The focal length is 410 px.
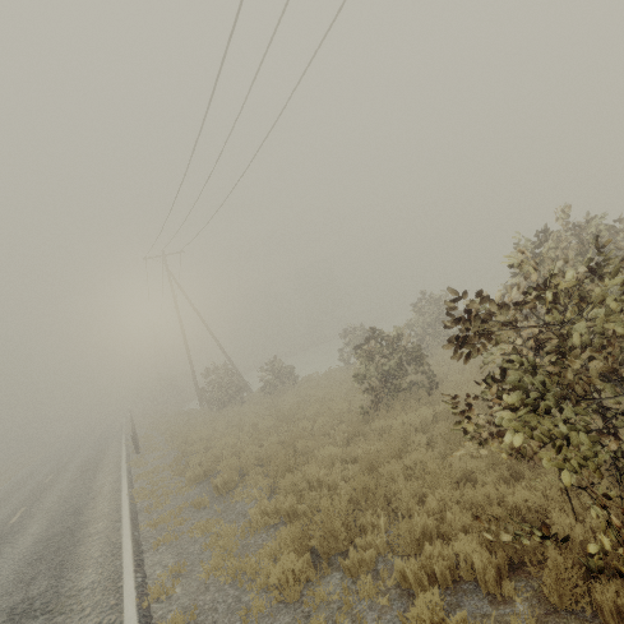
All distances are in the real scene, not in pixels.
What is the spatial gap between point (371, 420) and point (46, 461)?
31299 millimetres

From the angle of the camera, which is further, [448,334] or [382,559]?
[448,334]

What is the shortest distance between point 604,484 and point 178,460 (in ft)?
41.4

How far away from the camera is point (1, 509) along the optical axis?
60.5ft

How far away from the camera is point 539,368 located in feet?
15.6

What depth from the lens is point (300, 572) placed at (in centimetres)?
593

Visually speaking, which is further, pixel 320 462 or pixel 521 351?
pixel 320 462

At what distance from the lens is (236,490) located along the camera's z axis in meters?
10.2

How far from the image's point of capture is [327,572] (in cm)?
587

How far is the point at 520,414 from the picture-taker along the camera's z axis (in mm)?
3805

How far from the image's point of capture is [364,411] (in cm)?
1215

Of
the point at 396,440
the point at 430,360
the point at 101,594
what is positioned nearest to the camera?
the point at 101,594

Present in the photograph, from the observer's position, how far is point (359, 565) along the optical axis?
5.65 metres

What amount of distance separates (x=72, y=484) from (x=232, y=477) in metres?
11.8

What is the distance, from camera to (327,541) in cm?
631

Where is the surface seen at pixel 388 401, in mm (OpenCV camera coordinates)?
(2416, 2771, 13110)

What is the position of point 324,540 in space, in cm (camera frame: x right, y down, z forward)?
(19, 326, 620)

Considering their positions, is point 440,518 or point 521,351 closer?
point 521,351

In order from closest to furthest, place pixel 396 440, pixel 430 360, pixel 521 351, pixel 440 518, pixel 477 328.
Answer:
1. pixel 477 328
2. pixel 521 351
3. pixel 440 518
4. pixel 396 440
5. pixel 430 360

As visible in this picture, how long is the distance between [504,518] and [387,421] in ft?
18.1

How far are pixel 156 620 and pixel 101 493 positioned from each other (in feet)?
33.5

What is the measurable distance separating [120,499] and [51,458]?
2506 centimetres
